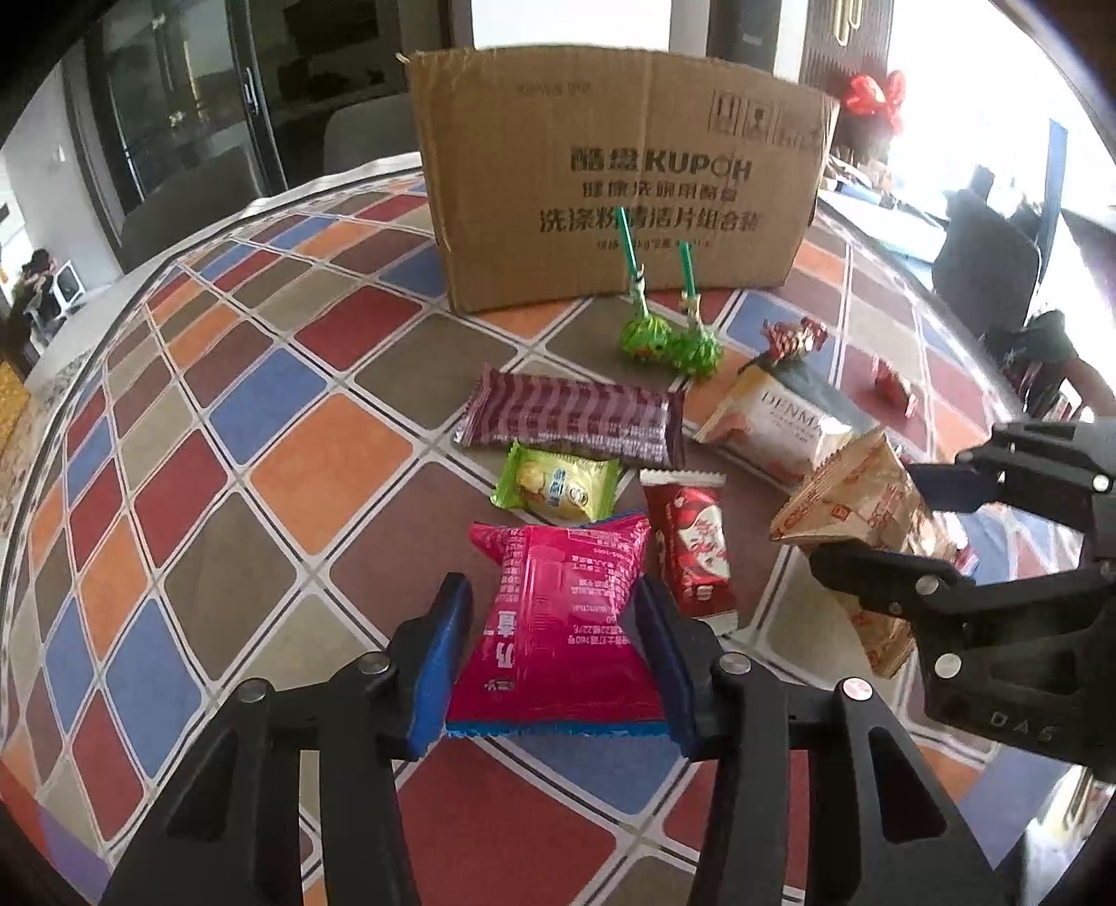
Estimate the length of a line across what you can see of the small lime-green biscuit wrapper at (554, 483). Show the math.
Real span ≈ 4.3 cm
Opposite edges: (501, 474), (614, 494)
Span in the image = √((614 - 501)² + (494 - 474)²) = 115 px
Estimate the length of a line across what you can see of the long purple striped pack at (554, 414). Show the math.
Real span ≈ 9.4 cm
Opposite edges: (467, 404), (682, 429)
Span in the image = √((682 - 467)² + (429 - 404)²) = 216 px
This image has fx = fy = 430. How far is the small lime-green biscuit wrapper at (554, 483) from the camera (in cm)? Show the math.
Depth = focal length · real span / span in the image = 430 · 4.3 / 115 = 16.1 cm
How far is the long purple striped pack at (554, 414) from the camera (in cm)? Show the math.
Depth = focal length · real span / span in the image = 430 · 9.4 / 216 = 18.7 cm
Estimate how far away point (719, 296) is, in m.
0.245
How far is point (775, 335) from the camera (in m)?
0.185
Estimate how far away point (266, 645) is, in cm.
13.0
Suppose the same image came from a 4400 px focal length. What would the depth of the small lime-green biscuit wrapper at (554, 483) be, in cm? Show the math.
Depth = focal length · real span / span in the image = 4400 · 4.3 / 115 = 164.5 cm
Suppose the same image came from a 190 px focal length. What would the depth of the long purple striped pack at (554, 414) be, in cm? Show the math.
Depth = focal length · real span / span in the image = 190 · 9.4 / 216 = 8.3 cm
